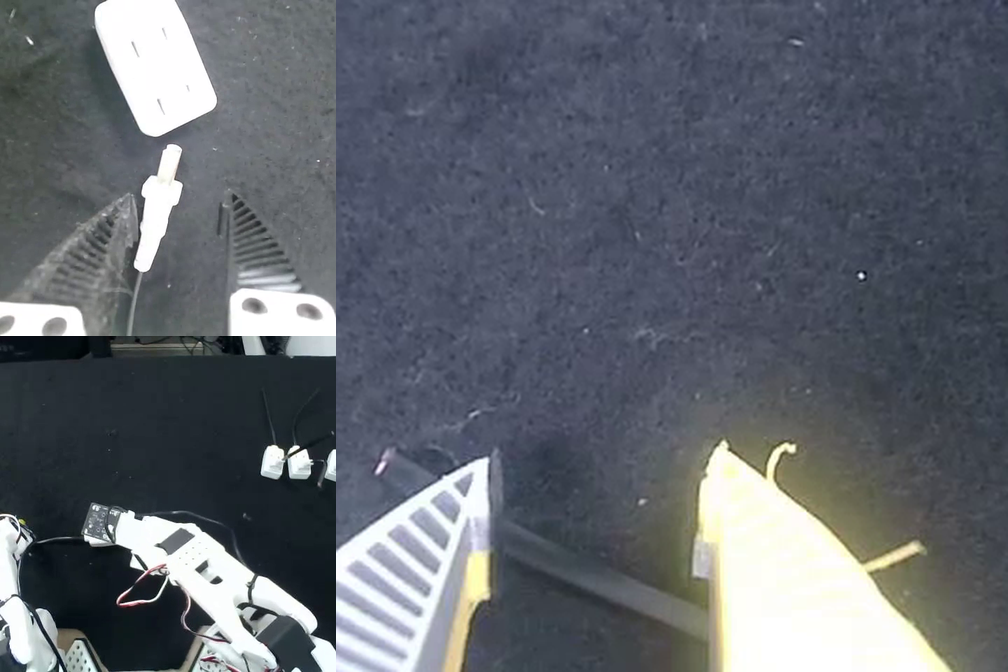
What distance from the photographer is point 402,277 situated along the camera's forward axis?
0.407 ft

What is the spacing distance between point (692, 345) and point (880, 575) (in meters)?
0.05

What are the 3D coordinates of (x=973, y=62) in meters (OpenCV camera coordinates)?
(0.047, -0.043, 0.143)

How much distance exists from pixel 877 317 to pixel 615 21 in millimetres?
61

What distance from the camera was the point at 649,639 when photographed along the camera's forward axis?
13.3 centimetres

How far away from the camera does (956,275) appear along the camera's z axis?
0.14 metres

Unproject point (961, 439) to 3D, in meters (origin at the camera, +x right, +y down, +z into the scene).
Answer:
(0.047, 0.017, 0.144)

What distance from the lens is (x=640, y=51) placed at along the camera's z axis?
13.1 cm

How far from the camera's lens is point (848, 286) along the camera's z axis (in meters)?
0.14

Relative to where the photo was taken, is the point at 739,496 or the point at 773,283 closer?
the point at 739,496

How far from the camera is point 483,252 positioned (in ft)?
0.41

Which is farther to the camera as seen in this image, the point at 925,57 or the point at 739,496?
the point at 925,57

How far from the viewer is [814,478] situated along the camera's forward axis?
13.9 cm

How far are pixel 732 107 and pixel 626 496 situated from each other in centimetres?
6.2

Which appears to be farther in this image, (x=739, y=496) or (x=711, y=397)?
(x=711, y=397)

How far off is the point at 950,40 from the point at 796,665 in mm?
102

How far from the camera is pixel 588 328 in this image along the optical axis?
0.427 feet

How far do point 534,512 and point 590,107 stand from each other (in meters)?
0.06

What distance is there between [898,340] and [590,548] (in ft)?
0.19

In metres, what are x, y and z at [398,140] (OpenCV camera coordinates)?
(-0.040, -0.029, 0.124)

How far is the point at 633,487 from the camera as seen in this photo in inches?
5.21
